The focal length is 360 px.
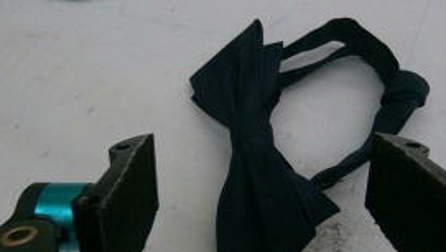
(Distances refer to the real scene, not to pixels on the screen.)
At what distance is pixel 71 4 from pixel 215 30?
0.385ft

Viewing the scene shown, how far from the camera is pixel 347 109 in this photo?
0.176 metres

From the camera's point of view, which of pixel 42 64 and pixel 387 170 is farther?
pixel 42 64

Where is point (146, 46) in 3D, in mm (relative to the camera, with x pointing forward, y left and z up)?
(225, 48, 49)

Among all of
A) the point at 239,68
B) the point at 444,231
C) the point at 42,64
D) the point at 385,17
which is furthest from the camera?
the point at 42,64

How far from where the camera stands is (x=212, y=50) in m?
0.214

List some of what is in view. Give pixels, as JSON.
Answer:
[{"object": "bow tie", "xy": [264, 195]}]

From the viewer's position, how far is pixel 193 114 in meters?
0.189

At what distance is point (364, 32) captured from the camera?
19.0cm

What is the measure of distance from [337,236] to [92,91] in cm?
15.5

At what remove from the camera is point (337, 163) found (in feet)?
0.520

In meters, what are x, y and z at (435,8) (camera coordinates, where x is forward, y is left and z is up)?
(0.204, -0.120, 0.066)

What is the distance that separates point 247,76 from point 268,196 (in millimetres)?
72

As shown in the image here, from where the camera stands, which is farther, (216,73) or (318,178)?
(216,73)

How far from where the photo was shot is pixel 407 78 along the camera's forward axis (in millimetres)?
172

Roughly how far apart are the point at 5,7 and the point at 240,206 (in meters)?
0.257

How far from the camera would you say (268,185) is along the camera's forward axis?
128 millimetres

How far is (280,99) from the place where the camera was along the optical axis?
0.610ft
